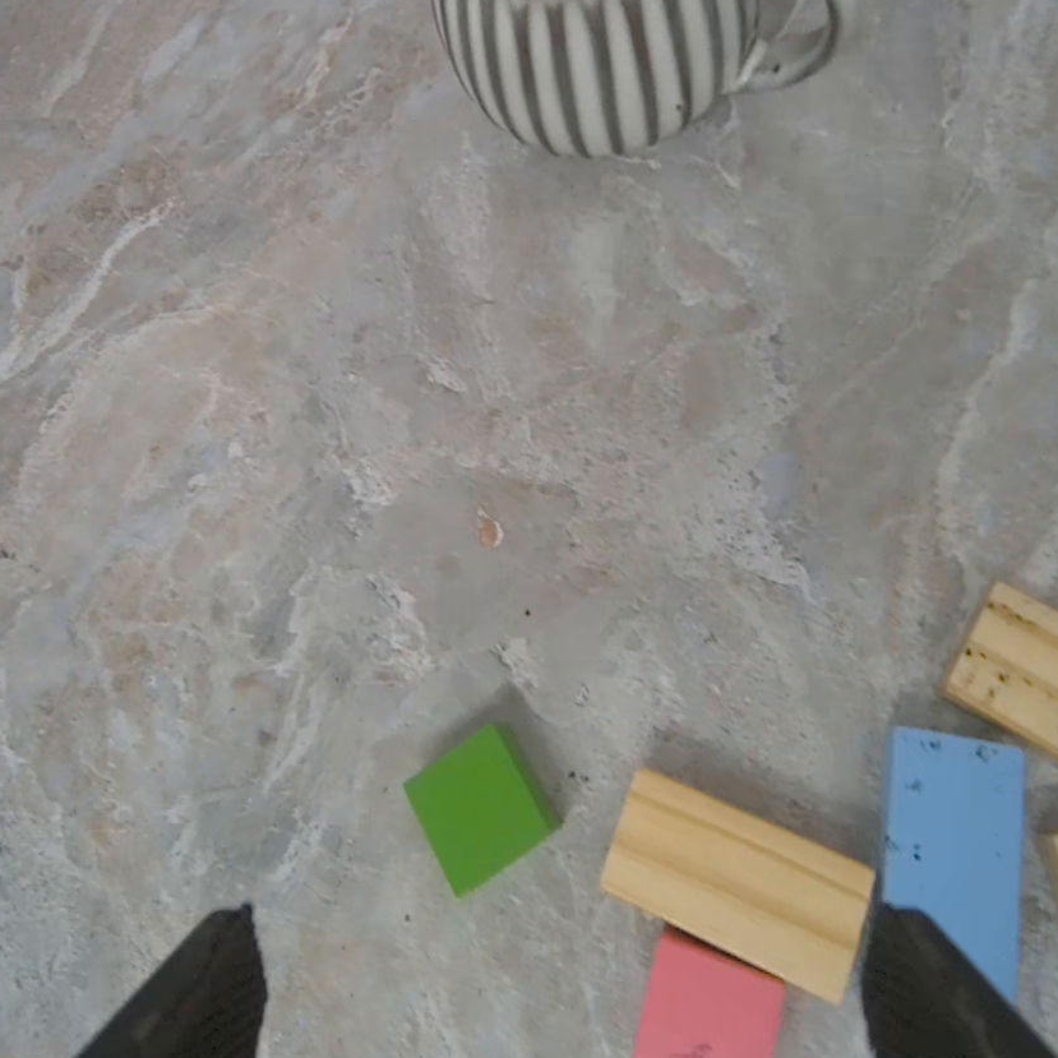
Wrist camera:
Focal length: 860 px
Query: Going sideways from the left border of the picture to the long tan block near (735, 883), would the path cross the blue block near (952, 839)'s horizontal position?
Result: no
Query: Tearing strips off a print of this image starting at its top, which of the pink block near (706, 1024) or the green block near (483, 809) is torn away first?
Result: the green block
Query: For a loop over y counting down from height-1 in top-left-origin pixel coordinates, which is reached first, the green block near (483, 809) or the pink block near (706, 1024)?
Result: the pink block
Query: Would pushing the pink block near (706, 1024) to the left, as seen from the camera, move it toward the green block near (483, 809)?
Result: yes
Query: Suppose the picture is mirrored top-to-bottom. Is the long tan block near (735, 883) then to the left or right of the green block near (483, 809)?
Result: right
